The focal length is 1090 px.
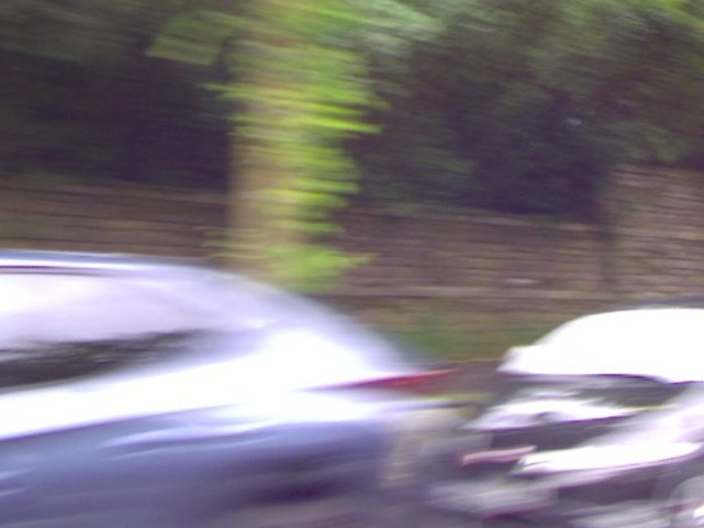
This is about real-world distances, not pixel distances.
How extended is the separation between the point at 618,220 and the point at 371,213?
17.6 feet

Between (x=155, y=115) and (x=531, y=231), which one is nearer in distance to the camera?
(x=155, y=115)

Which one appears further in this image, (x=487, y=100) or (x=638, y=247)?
(x=638, y=247)

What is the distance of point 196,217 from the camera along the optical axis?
1362 centimetres

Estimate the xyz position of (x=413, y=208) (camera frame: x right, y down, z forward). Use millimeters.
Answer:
(918, -780, 15824)

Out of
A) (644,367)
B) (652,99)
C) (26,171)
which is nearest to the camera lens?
(644,367)

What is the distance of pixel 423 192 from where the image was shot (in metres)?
17.1

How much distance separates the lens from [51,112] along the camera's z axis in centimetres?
1334

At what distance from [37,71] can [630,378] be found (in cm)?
934

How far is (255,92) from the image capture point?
7.73 m

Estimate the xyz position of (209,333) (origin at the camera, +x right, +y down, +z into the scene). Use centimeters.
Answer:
(-52, 24, 403)

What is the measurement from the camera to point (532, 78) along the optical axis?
64.8ft

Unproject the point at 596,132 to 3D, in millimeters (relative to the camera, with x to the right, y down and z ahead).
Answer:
(4506, -2318, 19786)

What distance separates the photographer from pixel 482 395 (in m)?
6.29

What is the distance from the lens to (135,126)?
583 inches

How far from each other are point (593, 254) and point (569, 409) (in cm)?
1285

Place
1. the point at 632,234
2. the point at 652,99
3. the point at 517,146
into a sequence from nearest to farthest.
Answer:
1. the point at 652,99
2. the point at 632,234
3. the point at 517,146

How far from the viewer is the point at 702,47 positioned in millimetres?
15827

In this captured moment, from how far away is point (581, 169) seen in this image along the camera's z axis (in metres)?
18.2

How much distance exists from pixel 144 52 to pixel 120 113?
0.81 m

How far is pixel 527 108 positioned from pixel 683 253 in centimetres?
387

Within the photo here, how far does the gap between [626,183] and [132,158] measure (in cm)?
854
